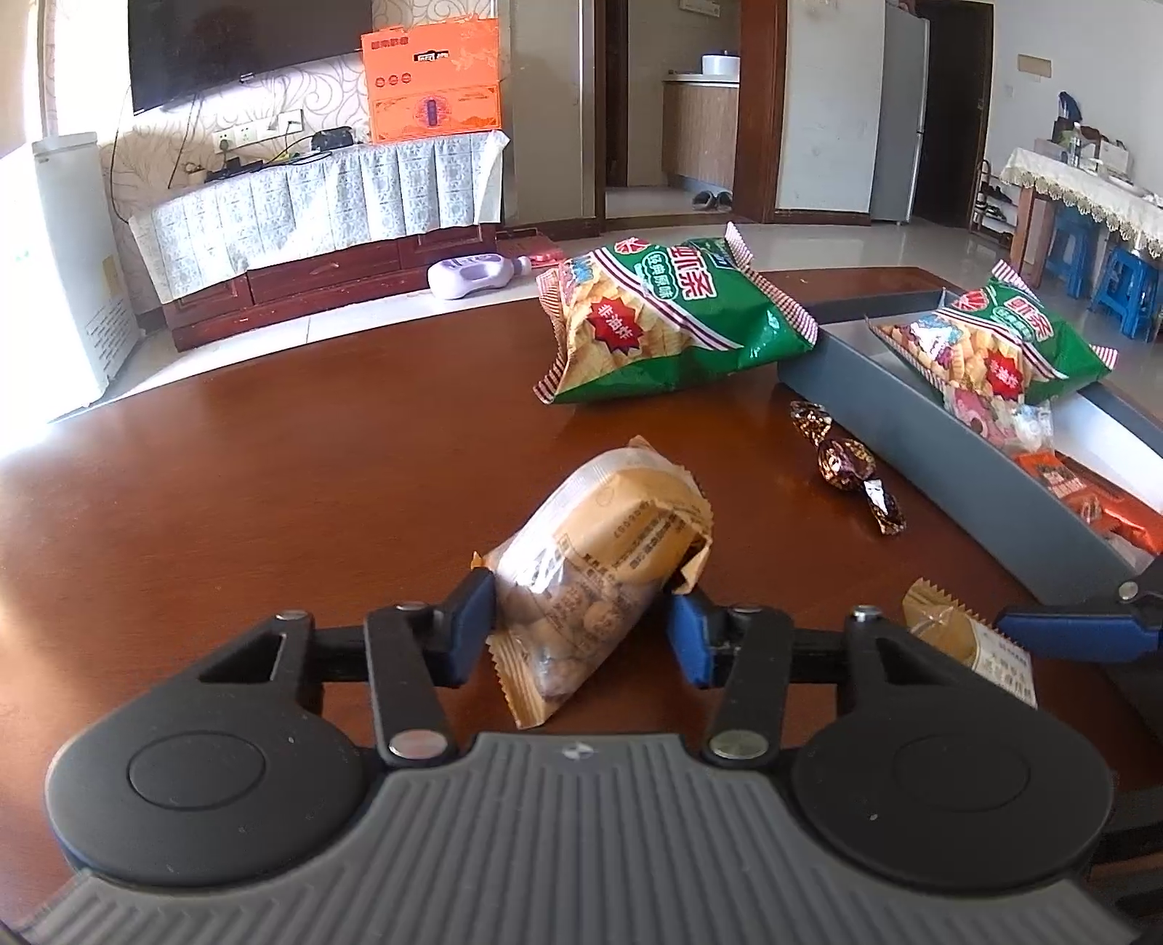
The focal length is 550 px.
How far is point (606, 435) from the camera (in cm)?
24.9
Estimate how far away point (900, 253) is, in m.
2.35
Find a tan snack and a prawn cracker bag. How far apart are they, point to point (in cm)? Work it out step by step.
Tan snack: pixel (591, 559), depth ≈ 12.1 cm
Prawn cracker bag: pixel (644, 316), depth ≈ 24.3 cm
Gap in the image plane ≈ 9.0 cm
Depth gap = 24.3 − 12.1 = 12.2 cm
Distance = √(gap in the image plane² + depth gap²) = √(9.0² + 12.2²) = 15.2 cm
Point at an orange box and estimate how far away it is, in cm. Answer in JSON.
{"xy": [434, 77], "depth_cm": 129.7}
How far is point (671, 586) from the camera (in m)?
0.13
